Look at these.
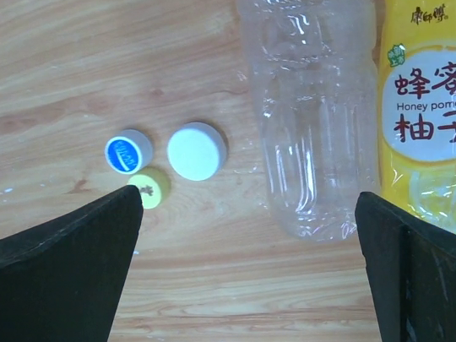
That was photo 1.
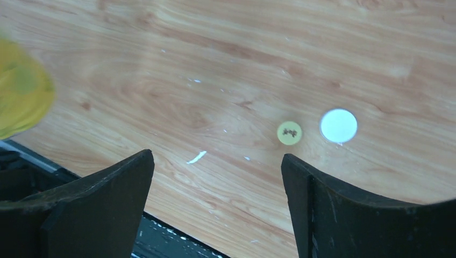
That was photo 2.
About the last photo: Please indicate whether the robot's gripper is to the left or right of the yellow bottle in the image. right
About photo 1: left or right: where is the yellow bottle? right
